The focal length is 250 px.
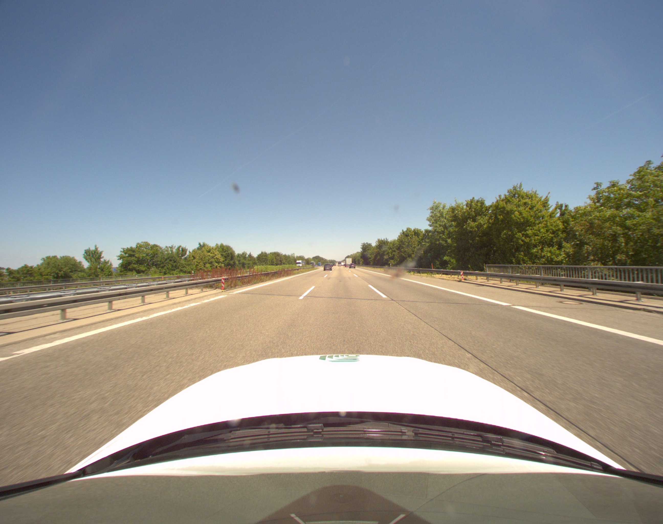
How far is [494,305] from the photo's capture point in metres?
8.28

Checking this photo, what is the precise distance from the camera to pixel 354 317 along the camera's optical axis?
6765 mm

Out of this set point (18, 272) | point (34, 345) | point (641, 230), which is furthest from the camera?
point (18, 272)

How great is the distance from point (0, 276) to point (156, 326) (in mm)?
76606

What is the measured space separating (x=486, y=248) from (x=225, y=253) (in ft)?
203

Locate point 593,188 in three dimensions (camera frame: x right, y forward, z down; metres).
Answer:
(16.14, 15.54, -4.47)

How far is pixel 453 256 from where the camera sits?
30.7 metres

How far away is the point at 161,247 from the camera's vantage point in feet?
173

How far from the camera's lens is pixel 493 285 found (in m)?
14.2

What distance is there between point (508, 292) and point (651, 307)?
4.70m

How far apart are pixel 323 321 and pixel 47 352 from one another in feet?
17.0

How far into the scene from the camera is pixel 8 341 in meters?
4.88

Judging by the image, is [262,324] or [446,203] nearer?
[262,324]

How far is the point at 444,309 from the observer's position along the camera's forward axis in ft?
25.2

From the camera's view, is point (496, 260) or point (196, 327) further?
point (496, 260)

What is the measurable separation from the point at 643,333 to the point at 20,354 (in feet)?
37.7

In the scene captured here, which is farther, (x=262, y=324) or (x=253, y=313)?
(x=253, y=313)

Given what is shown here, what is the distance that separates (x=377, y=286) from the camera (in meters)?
15.2

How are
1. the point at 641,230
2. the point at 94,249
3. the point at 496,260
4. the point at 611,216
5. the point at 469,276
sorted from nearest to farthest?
1. the point at 641,230
2. the point at 611,216
3. the point at 469,276
4. the point at 496,260
5. the point at 94,249

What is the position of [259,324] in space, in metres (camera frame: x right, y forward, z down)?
(-1.89, 6.15, 1.57)

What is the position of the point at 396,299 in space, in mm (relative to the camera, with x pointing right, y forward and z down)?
(2393, 9873, 1523)

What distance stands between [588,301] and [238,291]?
1499 centimetres

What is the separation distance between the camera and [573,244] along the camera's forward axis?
52.8ft
